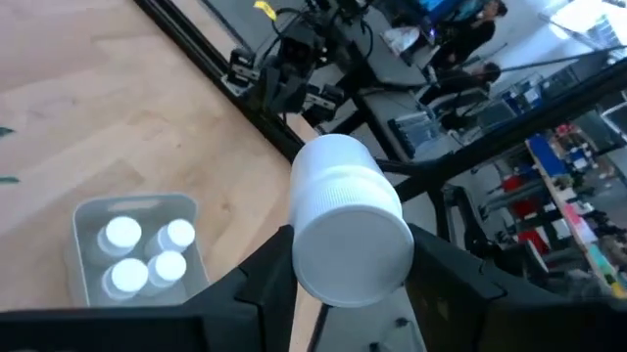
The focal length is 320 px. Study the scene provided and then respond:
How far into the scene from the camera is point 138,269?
34.5 centimetres

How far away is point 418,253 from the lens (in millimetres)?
87

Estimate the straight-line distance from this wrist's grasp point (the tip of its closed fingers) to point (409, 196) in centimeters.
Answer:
64.3

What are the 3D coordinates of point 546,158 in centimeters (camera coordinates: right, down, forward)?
(326.8, -29.1, 446.0)

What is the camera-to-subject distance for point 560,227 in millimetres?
4328

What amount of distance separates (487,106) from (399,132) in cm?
355.4

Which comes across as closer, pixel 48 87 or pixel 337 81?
pixel 48 87

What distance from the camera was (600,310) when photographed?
0.122 ft

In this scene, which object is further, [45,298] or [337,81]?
[337,81]

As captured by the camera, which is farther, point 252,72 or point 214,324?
point 252,72

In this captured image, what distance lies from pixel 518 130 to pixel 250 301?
64.3cm

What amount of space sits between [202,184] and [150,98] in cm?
17.9

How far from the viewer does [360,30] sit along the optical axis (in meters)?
1.21

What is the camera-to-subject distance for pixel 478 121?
13.241ft

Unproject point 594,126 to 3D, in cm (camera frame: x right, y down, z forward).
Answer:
(370.6, -70.4, 417.9)

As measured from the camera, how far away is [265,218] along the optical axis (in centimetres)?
61.4

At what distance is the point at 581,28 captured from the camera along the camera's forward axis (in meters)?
4.27

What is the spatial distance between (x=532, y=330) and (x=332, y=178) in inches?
2.57

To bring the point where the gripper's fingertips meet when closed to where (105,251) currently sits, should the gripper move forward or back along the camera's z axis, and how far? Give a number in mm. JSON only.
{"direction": "forward", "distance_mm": 232}

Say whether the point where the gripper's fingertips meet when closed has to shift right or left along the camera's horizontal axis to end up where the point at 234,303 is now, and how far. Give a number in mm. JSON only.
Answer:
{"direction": "left", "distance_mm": 25}

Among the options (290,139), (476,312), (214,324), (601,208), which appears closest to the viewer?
(214,324)

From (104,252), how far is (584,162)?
5.49 m

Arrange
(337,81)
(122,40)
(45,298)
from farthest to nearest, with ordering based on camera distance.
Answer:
(337,81) → (122,40) → (45,298)

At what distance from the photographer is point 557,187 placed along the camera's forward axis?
4.40 metres

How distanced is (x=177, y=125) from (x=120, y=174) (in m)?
0.15

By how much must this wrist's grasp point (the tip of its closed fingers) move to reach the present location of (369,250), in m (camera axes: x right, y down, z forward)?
(0.005, 0.001, -0.019)

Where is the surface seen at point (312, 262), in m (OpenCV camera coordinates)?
(-0.001, 0.024, 0.090)
